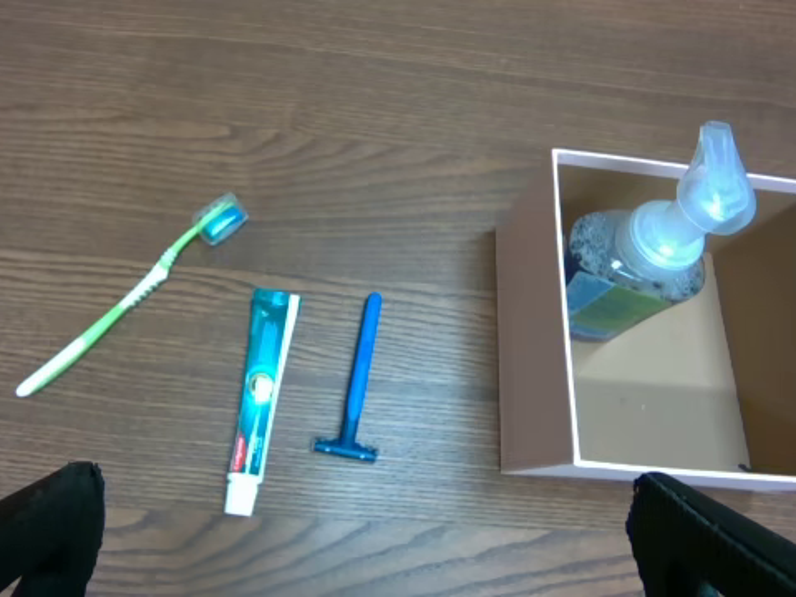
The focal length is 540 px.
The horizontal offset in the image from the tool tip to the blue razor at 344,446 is 16mm left.
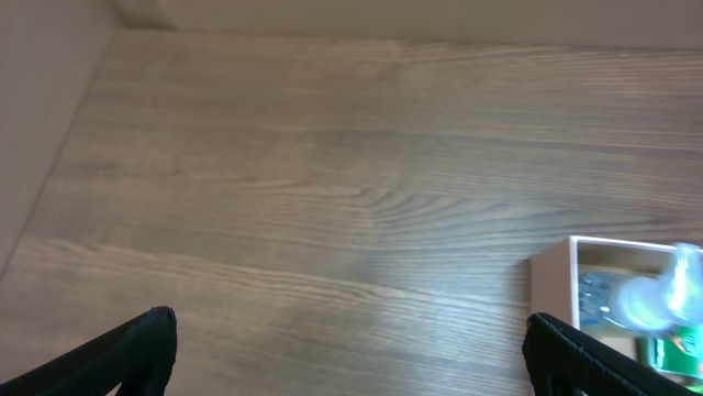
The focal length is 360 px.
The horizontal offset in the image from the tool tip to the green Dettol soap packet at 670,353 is 316mm right.
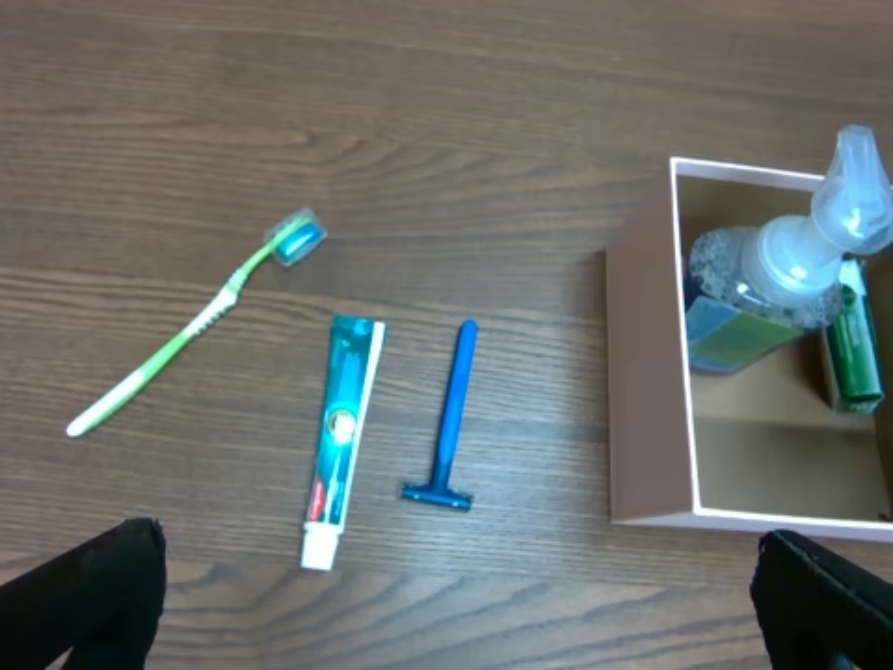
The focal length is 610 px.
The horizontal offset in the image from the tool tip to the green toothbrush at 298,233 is 104mm left.
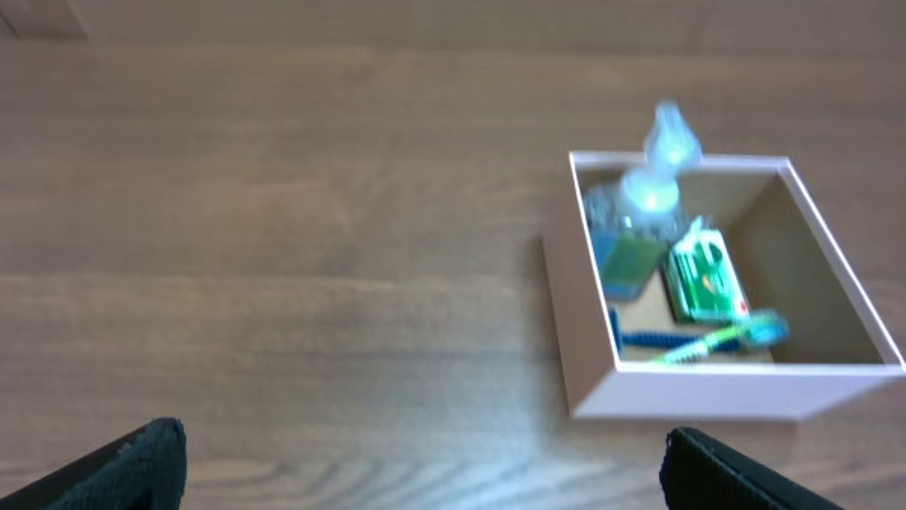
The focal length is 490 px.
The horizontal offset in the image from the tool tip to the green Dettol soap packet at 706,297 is 239mm right.
